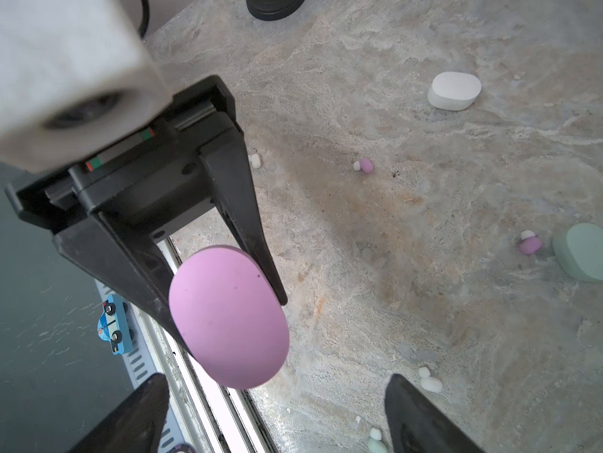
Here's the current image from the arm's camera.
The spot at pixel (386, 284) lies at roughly 0.341 m from the camera.
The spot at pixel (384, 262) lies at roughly 0.349 m from the camera.
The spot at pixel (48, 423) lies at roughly 0.311 m from the camera.
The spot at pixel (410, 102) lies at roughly 0.412 m from the camera.
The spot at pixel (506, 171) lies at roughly 0.371 m from the camera.
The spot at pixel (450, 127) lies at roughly 0.395 m from the camera.
